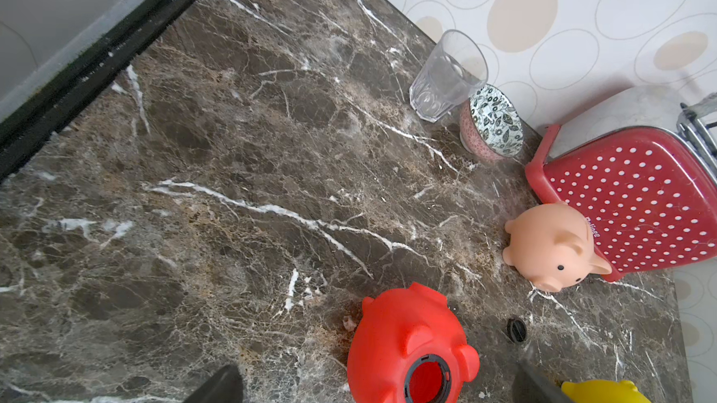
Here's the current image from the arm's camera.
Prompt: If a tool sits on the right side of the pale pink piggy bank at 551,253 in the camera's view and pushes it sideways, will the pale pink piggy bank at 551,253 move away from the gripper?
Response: no

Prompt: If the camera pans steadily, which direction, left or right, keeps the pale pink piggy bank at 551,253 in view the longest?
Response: right

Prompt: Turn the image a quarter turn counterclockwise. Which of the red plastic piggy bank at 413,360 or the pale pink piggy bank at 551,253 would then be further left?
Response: the pale pink piggy bank

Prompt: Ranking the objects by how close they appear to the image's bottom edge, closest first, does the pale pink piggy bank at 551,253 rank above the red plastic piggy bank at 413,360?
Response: no

